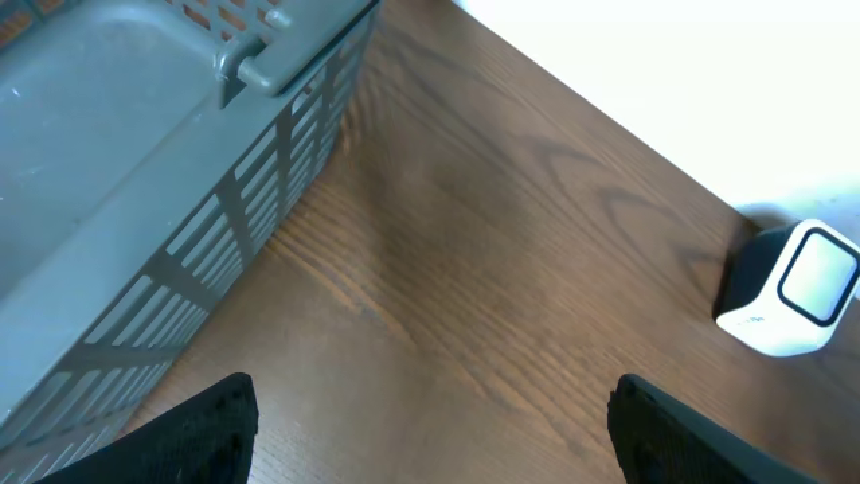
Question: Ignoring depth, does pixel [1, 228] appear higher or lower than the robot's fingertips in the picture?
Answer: Pixel [1, 228] is higher in the picture.

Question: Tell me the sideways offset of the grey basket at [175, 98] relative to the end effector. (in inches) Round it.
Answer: Maybe 8 in to the left.

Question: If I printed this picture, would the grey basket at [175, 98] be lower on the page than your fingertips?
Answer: No.

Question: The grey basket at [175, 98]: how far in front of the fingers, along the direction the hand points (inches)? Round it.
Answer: Around 12 in forward.

